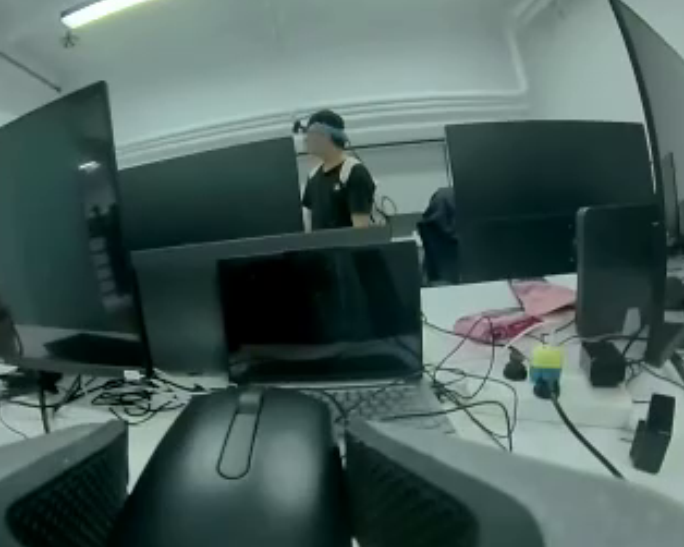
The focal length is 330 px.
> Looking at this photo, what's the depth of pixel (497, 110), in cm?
around 318 cm
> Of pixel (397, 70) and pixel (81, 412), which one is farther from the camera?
pixel (397, 70)
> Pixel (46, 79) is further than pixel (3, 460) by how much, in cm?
around 245 cm
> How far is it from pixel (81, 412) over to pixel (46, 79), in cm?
around 451 cm
